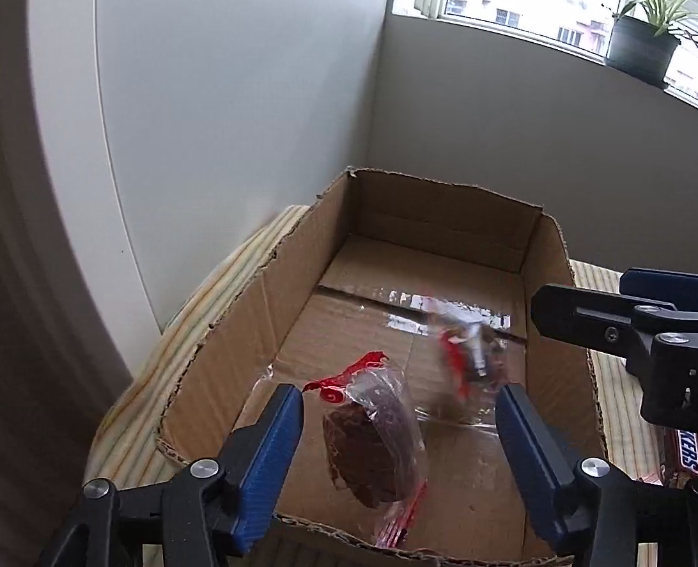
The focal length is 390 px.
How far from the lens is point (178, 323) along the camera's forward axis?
0.235m

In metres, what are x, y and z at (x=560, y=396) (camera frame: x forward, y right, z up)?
(0.173, 0.106, -0.058)

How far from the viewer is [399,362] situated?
0.231m

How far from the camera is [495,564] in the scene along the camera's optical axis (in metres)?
0.091

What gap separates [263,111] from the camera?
0.297 m

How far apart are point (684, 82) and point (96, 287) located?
5.928ft

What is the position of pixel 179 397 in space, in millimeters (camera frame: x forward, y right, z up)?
(138, -66, -43)

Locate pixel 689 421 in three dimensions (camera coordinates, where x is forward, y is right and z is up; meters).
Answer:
(0.058, 0.074, -0.031)

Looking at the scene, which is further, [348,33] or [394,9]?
[394,9]

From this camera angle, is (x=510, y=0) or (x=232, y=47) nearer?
(x=232, y=47)

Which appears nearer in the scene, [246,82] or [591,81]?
[246,82]

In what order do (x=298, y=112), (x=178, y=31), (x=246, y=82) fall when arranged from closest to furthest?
(x=178, y=31), (x=246, y=82), (x=298, y=112)

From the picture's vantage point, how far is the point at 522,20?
3.569 ft

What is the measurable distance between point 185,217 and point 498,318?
22.2 cm

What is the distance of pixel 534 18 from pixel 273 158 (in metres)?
1.325

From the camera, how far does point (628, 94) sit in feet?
1.734

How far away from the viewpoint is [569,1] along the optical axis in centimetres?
97.8

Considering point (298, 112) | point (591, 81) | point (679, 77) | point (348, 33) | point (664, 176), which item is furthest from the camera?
point (679, 77)

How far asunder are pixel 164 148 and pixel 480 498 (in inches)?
9.54

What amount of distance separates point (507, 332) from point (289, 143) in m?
0.266

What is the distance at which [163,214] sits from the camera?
0.208m

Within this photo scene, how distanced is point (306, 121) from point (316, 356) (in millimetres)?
275

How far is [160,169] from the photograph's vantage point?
0.194 metres
